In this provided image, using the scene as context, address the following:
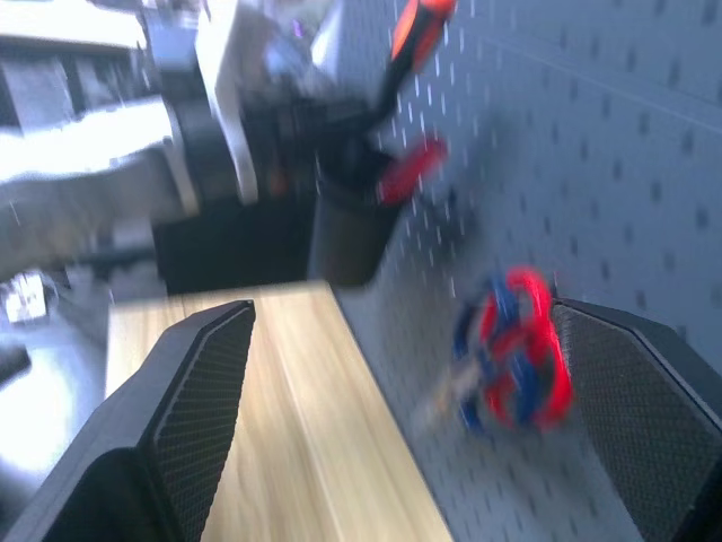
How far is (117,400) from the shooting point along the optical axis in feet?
0.216

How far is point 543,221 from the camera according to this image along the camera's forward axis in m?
0.252

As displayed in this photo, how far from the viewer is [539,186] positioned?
251 millimetres

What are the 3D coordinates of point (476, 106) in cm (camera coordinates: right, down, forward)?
(8.0, -10.8, 29.3)

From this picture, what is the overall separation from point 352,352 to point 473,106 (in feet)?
1.090

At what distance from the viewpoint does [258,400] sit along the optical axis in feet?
1.525

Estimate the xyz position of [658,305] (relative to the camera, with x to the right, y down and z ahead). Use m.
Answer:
(0.135, 0.015, 0.196)

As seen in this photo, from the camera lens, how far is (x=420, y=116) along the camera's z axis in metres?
0.359

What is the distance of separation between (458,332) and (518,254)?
77 millimetres

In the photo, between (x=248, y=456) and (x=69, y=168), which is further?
(x=248, y=456)

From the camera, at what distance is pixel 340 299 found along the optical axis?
0.592 m

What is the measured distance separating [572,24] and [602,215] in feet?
0.314

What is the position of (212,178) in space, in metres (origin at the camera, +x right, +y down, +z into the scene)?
(-0.083, -0.053, 0.257)

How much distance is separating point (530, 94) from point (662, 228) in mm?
105

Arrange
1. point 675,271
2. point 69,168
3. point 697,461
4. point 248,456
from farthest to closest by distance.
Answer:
point 248,456 → point 69,168 → point 675,271 → point 697,461

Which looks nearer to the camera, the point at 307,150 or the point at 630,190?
the point at 630,190

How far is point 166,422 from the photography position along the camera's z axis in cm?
6.2

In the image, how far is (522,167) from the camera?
0.857 ft

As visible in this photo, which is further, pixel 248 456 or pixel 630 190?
pixel 248 456

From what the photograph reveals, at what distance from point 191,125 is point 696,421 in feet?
0.815

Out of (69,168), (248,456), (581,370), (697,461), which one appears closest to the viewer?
(697,461)

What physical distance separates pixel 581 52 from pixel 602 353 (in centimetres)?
19.0

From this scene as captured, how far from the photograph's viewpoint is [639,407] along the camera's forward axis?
7.3cm
